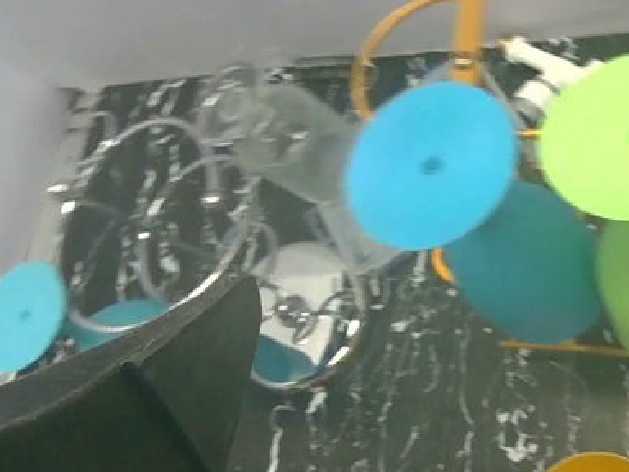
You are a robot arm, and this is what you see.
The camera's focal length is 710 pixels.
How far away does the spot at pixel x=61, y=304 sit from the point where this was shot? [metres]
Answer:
0.507 m
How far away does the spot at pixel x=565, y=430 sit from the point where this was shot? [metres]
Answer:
0.544 m
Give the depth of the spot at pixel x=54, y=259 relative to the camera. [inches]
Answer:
35.3 in
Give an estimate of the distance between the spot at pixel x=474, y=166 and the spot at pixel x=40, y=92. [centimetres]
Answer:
85.7 cm
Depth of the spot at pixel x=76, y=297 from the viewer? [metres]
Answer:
0.859 m
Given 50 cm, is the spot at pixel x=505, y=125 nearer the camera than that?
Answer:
yep
